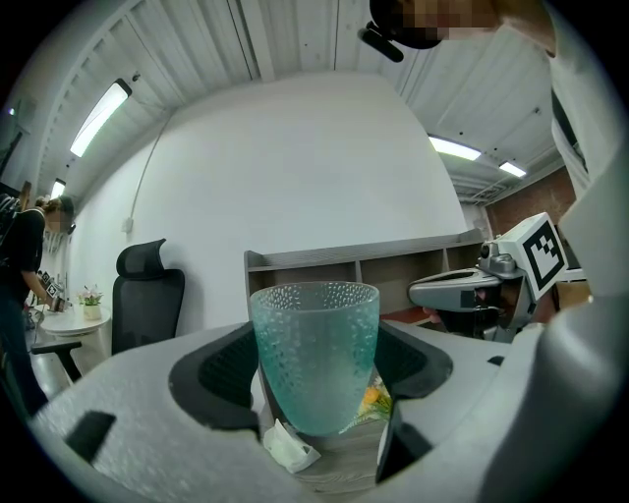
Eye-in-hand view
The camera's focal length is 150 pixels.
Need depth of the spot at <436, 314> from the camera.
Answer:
6.3 inches or so.
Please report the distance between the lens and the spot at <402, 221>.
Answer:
The spot at <402, 221> sits about 21.6 inches away.
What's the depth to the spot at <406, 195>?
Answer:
That's 22.4 inches.
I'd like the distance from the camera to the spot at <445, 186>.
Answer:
Roughly 22.8 inches from the viewpoint.
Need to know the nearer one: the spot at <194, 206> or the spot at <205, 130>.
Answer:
The spot at <194, 206> is in front.
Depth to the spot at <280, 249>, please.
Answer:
21.1 inches.
